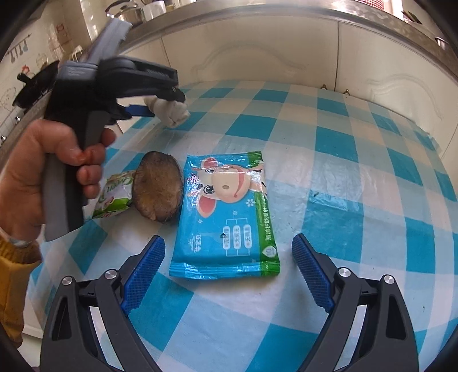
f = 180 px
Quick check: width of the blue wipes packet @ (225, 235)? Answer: 6.7 cm
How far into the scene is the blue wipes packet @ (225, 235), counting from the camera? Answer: 12.0 cm
